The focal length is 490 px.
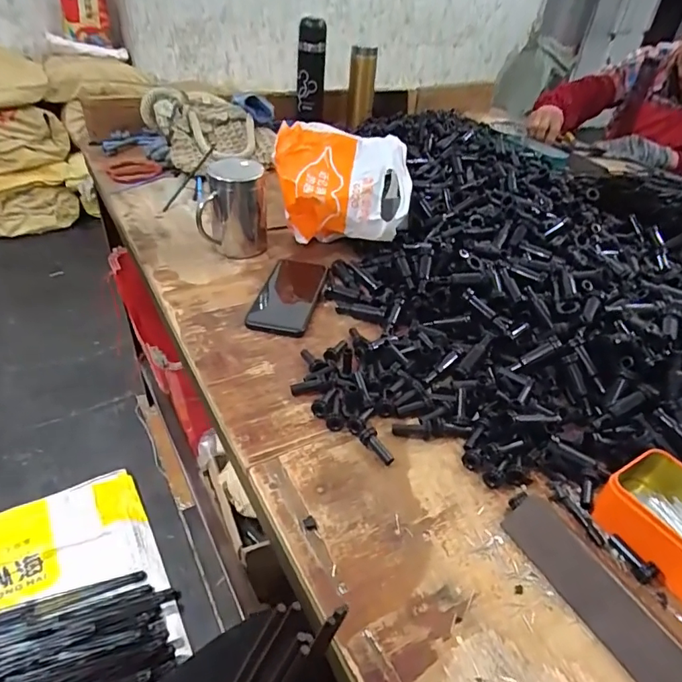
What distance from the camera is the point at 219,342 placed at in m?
0.561

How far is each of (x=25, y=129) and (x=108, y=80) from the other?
0.353 metres

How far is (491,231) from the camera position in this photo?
706mm

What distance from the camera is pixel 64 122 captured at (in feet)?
6.156

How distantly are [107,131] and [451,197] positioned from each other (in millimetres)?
738

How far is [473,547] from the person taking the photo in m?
0.397

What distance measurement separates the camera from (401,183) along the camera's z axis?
0.696m

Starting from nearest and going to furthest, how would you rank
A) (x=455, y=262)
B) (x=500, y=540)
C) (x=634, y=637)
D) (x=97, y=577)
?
(x=634, y=637)
(x=500, y=540)
(x=455, y=262)
(x=97, y=577)

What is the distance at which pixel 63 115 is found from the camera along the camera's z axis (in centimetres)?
184.6

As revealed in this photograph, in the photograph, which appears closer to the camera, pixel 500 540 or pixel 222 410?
pixel 500 540

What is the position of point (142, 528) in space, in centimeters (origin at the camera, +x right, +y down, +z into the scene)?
(-45.8, 43.3, 113.1)

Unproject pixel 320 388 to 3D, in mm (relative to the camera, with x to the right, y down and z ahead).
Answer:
(-21, 50, 511)

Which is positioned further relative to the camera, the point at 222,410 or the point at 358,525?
the point at 222,410

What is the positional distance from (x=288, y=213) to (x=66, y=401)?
1.094 meters

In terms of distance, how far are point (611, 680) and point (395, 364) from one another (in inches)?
12.40

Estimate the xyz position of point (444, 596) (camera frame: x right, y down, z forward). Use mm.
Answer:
(77, 190, 365)

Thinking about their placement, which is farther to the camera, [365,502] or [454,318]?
[454,318]

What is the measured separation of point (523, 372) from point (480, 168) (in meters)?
0.497

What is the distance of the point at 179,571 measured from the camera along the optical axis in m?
1.112

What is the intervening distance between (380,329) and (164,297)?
279 millimetres

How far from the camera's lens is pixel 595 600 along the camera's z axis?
35.9cm

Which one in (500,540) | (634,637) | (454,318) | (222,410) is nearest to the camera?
(634,637)

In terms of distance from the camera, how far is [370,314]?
613mm
